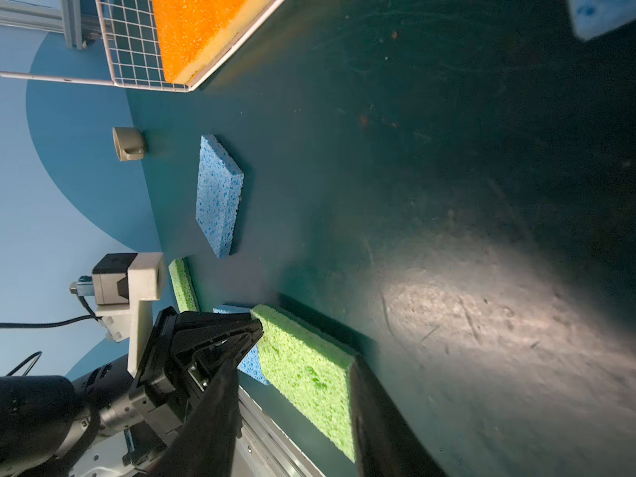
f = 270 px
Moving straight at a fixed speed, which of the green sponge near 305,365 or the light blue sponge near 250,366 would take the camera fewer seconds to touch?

the green sponge

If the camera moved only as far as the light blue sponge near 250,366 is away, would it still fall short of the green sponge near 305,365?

no

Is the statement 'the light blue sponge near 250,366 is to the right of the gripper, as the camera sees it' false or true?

false

